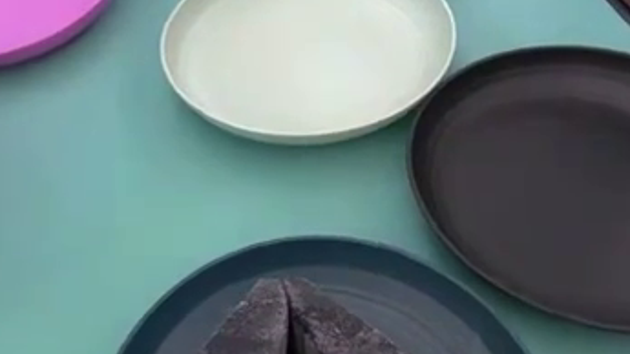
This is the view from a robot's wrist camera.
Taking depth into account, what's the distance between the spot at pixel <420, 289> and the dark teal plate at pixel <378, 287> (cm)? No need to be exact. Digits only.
2

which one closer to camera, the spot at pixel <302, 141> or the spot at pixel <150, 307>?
spot at pixel <150, 307>

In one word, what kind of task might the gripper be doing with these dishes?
Sorting

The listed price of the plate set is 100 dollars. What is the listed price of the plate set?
The plate set is listed at 100 dollars.

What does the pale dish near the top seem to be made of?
Probably plastic

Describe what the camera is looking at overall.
Several round plates with raised rims are laid out on a teal-green surface. One is off-white, one is dark grey or black, one is dark blue-teal, and part of a pink one shows at the upper left. Dark, rough-textured gripper fingers reach in from the bottom, over the blue-teal plate.

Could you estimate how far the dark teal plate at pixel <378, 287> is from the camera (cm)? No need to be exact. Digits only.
30

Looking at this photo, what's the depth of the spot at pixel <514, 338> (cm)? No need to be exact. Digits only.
27

